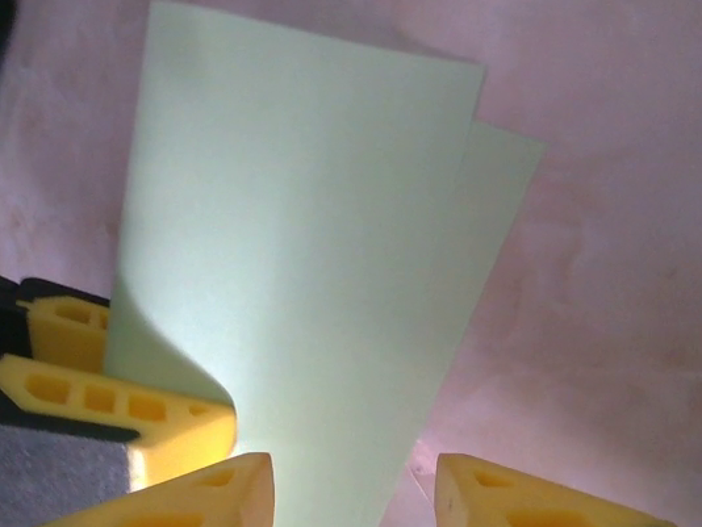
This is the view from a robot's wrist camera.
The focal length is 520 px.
Question: Quick one: depth of pixel (x=644, y=330)?
Answer: Approx. 98 mm.

Question: What is the depth value of pixel (x=69, y=344)?
Answer: Approx. 151 mm.

Question: What depth does the camera see pixel (x=652, y=363) at?
Answer: Approx. 97 mm.

